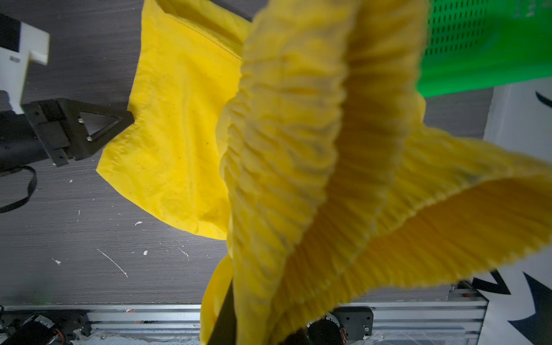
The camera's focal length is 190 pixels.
Operator: Depth to the point at <41, 302>, please. [centimetres] Roughly is fine.
Robot: 43 cm
Operator: Is it the case that the point at <87, 170> lies farther from the camera than the point at <204, 102>? (yes/no)
Robot: Yes
Operator: Tell which is farther away: the point at <66, 69> or the point at <42, 186>.
Robot: The point at <42, 186>
Operator: What's the depth of the point at <157, 160> in this frame, in centimetres? Roughly is fine.
Robot: 32 cm
